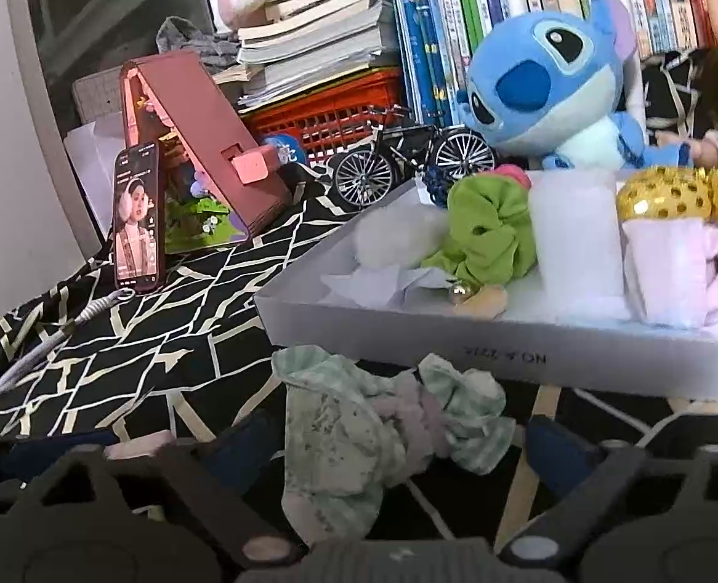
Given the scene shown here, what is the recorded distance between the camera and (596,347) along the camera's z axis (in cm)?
16.4

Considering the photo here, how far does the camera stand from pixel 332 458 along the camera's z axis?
12.7 cm

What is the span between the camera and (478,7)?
1.405ft

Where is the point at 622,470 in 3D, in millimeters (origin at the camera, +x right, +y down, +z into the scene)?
(48, 33, 70)

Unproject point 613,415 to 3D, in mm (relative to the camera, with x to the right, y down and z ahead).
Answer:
(102, 50, 161)

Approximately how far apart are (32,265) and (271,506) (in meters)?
0.530

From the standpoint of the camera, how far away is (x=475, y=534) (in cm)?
13.8

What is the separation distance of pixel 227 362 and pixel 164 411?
0.052 meters

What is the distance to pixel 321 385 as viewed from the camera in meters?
0.134

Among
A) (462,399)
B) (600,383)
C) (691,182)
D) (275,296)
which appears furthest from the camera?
(275,296)

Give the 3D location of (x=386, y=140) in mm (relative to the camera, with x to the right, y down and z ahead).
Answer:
(28, -166, 484)

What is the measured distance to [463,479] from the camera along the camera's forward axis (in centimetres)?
16.0

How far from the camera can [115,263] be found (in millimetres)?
486

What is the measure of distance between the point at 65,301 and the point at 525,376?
0.490 metres

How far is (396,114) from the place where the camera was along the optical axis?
0.491 metres

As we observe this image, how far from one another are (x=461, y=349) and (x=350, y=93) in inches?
15.43

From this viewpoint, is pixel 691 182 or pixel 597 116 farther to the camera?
pixel 597 116

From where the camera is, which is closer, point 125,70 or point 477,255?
point 477,255

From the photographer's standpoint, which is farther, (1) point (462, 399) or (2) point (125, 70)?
(2) point (125, 70)

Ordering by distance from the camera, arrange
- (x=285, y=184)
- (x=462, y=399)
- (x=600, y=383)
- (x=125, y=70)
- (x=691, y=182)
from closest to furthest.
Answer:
(x=462, y=399) → (x=600, y=383) → (x=691, y=182) → (x=125, y=70) → (x=285, y=184)

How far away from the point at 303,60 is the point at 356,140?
0.394ft

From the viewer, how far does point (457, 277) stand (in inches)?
10.50

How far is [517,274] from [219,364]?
0.193 metres
